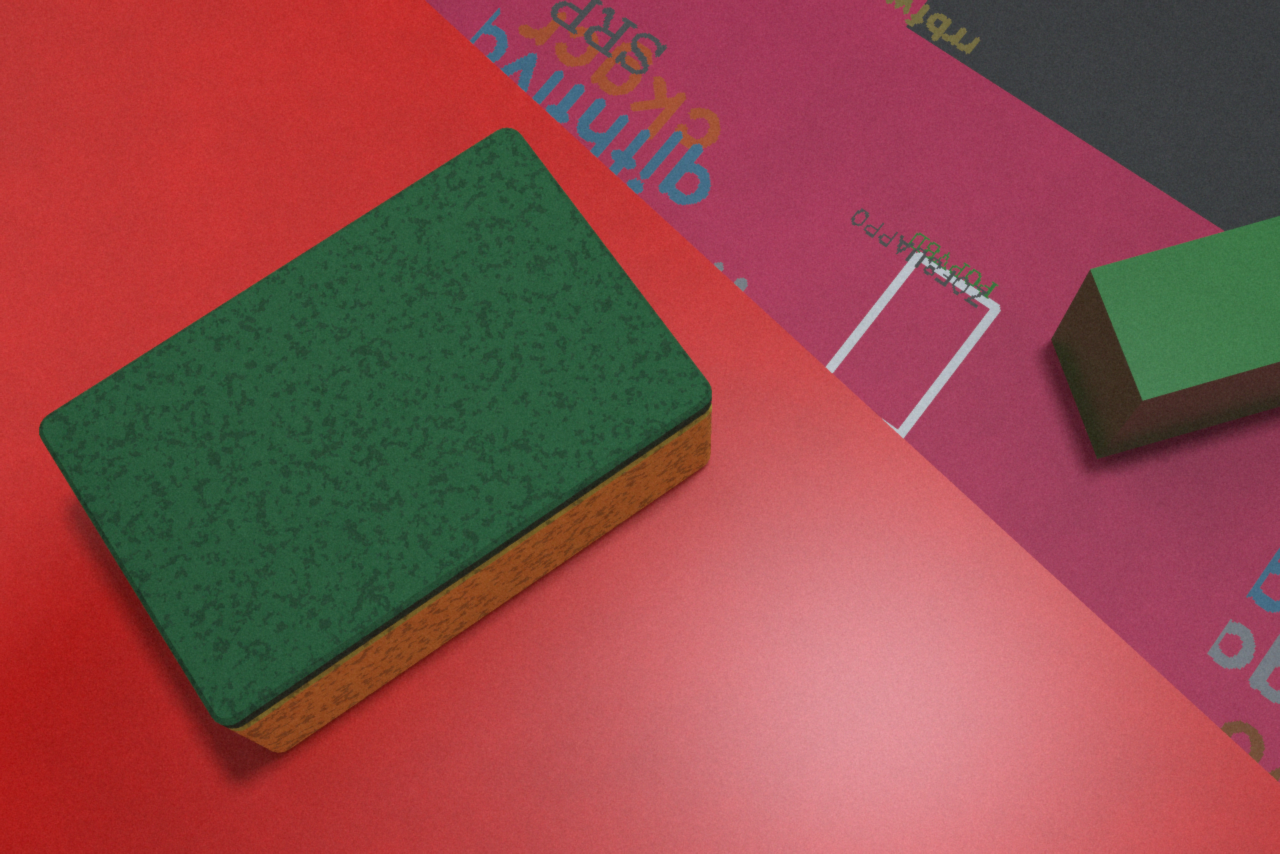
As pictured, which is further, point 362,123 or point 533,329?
point 362,123

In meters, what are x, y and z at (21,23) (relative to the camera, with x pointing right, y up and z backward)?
(-0.138, 0.090, -0.379)

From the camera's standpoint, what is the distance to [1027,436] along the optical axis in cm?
34.2

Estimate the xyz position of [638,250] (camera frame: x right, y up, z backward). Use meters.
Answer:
(0.000, 0.037, -0.357)

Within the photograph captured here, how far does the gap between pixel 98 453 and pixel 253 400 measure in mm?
29

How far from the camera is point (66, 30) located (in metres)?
0.38

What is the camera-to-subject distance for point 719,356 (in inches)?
13.76

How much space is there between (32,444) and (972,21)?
218 mm

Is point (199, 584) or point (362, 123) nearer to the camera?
point (199, 584)

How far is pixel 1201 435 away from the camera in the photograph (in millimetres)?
341

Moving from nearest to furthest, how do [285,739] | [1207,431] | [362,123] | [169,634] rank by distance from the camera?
1. [169,634]
2. [285,739]
3. [1207,431]
4. [362,123]

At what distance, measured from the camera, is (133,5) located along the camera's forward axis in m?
0.38

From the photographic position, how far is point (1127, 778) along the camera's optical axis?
1.053ft

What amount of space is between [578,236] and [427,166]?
0.07 metres

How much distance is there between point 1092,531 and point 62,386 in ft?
0.69

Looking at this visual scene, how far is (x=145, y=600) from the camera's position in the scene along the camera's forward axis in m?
0.30

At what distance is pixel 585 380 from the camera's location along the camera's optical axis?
305 mm
